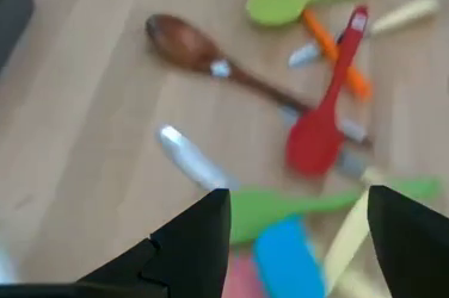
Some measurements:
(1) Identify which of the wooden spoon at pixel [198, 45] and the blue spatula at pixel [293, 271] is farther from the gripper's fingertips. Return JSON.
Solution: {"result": "wooden spoon"}
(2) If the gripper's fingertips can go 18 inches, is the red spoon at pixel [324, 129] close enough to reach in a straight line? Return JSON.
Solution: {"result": true}
